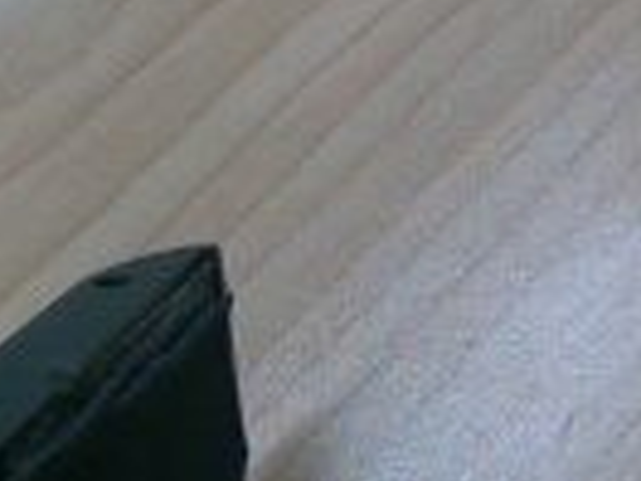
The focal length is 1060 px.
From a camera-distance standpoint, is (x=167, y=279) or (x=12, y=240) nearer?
(x=167, y=279)

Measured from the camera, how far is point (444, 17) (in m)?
0.144

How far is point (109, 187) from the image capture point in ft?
0.455

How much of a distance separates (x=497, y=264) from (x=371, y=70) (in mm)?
33

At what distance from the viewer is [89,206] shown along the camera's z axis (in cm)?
13.8

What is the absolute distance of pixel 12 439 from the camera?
72mm

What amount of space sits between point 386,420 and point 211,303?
0.104 feet

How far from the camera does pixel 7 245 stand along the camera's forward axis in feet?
0.449

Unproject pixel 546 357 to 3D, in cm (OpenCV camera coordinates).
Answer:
(2.5, 1.3, 11.7)

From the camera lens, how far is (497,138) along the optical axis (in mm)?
133

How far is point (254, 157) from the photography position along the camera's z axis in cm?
13.7

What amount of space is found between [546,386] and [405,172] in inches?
1.31

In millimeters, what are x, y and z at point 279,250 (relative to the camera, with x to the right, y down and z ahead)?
(-4, 1, 130)

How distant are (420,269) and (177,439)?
44 millimetres

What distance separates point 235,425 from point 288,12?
0.067m

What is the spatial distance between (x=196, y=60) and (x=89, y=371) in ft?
0.242

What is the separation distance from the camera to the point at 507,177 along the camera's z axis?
0.129m

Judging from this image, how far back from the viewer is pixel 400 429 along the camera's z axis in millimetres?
116

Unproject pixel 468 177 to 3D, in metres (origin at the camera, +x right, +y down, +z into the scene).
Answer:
(0.018, -0.008, 0.130)

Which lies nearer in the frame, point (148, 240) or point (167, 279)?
point (167, 279)
